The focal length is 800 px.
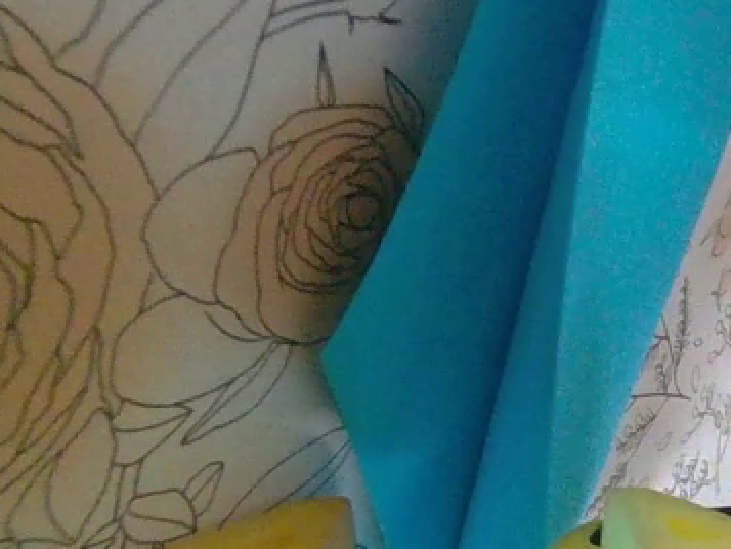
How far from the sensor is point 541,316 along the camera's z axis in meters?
0.091

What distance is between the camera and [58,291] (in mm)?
65

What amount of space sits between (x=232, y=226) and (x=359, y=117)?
17mm

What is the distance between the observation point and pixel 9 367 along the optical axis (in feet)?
0.211

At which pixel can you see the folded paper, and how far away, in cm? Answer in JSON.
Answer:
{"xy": [623, 156], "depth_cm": 9.4}

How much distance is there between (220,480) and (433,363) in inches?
1.02

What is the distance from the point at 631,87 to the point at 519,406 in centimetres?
4.0

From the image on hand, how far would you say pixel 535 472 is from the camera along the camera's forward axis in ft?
0.308

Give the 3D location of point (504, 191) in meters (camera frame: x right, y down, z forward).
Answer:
(0.015, -0.009, 0.086)

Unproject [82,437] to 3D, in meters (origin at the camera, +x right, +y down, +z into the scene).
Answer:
(-0.024, 0.014, 0.071)

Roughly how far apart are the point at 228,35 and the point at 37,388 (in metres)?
0.032

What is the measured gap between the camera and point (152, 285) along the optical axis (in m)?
0.071

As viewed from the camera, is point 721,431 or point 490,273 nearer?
point 490,273

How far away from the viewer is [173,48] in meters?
0.064

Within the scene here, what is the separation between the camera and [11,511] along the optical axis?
6.9 cm

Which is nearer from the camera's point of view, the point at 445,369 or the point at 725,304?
the point at 445,369

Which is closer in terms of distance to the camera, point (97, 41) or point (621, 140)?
point (97, 41)

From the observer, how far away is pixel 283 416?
8.8cm
